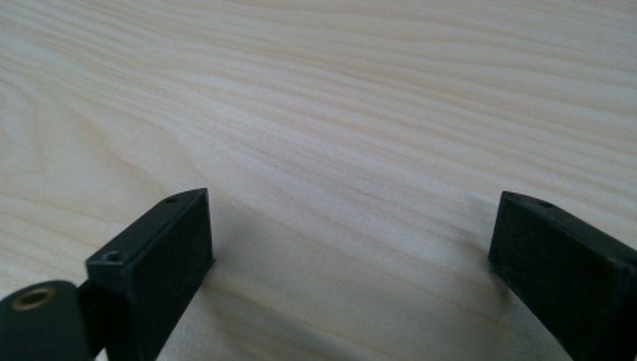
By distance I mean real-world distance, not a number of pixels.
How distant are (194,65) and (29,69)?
0.070 m

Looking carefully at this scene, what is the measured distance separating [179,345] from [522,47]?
17.5cm

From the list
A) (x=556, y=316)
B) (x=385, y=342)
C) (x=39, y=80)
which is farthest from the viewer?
(x=39, y=80)

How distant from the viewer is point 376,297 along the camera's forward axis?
0.307 feet

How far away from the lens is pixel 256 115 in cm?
12.6

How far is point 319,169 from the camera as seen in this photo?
114 mm

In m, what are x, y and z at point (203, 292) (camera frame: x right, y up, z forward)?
(-0.033, -0.032, 0.094)

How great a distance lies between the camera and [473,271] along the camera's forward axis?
0.097 metres

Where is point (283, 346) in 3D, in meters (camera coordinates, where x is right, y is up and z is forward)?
(-0.009, -0.044, 0.087)

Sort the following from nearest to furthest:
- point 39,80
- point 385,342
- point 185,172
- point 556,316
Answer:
point 556,316
point 385,342
point 185,172
point 39,80

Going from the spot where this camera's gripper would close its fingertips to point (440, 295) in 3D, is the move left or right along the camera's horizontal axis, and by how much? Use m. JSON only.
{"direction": "right", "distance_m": 0.027}

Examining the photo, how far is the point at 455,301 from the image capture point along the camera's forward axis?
0.093 m

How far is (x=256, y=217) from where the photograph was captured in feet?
0.346

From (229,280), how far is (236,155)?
4.4 centimetres

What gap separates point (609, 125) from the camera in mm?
124

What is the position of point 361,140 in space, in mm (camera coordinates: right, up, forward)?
(16, 15, 120)

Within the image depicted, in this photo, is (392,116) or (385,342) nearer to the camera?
(385,342)

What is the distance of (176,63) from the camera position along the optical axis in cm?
13.9

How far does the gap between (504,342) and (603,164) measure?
0.076 metres

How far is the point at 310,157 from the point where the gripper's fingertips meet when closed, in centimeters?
2.1

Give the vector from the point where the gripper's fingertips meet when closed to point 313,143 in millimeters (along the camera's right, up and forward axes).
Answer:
(-10, 22, 7)

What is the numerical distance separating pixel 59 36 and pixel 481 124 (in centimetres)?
18.7

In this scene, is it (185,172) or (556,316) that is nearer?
(556,316)

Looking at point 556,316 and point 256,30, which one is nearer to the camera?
point 556,316

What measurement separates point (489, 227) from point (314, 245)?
0.056m

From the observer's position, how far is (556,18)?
0.154 meters

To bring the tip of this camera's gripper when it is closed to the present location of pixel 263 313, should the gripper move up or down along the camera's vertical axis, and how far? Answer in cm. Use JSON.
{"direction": "down", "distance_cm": 2.9}
